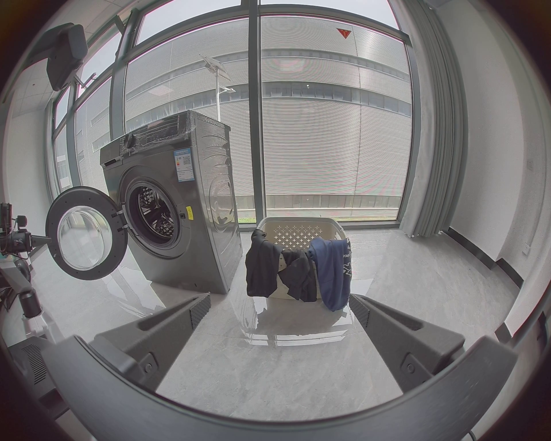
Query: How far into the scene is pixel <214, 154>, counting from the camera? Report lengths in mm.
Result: ~579 millimetres
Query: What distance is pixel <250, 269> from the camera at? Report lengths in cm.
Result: ~56.1 centimetres
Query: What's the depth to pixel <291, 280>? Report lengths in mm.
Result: ~554 millimetres
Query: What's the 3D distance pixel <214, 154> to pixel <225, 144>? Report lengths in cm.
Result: ~14.7 centimetres
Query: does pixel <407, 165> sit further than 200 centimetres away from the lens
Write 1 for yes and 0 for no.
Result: 0
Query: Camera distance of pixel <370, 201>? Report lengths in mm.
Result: ~1324 millimetres
